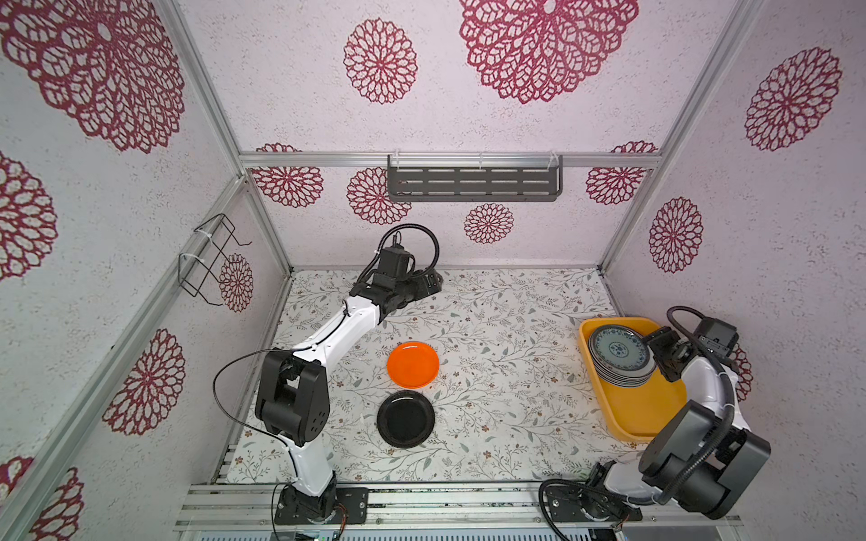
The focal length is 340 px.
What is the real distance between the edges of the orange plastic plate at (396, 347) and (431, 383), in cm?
15.0
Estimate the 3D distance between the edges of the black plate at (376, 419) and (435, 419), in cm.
15.0
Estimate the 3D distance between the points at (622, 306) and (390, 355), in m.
0.840
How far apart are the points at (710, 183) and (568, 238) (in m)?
0.431
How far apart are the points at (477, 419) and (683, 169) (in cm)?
88.6
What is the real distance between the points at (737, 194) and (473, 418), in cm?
80.2
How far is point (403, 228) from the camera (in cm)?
69.6
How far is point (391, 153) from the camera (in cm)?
93.6
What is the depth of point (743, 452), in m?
0.416
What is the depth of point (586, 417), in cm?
89.3
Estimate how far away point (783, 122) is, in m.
0.652
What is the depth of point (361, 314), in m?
0.599
